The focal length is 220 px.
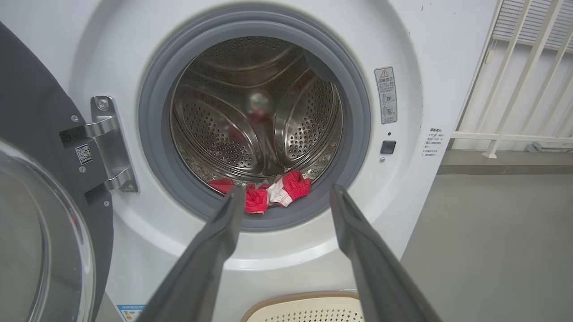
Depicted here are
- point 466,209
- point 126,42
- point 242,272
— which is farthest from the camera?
point 466,209

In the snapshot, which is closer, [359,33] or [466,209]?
[359,33]

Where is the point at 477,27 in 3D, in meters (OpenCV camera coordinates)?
(0.253, -0.195, 0.271)

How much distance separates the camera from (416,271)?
2.298 ft

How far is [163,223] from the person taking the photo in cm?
36.8

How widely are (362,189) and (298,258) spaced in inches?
7.29

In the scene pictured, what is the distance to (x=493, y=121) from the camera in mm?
1357

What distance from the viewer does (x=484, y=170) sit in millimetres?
1385

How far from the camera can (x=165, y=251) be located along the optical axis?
37.3cm

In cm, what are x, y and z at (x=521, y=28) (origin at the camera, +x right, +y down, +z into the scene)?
(129.0, -80.1, 108.8)

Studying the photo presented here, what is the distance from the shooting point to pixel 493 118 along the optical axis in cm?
134.9

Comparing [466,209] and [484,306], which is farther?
[466,209]

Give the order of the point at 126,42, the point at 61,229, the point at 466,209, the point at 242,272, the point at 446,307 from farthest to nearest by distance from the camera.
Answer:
the point at 466,209
the point at 446,307
the point at 242,272
the point at 126,42
the point at 61,229

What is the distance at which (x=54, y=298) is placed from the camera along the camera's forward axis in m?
0.20

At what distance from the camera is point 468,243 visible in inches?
33.01

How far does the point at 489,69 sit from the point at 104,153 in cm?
183.3

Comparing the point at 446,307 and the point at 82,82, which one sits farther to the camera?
the point at 446,307

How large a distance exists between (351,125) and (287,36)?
157mm

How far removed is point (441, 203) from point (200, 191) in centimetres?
118.0

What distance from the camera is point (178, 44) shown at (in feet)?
0.83

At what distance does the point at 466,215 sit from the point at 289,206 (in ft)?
3.41

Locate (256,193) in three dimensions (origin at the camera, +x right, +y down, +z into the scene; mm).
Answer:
(-60, 42, 438)

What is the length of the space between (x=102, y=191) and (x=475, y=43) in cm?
54.0
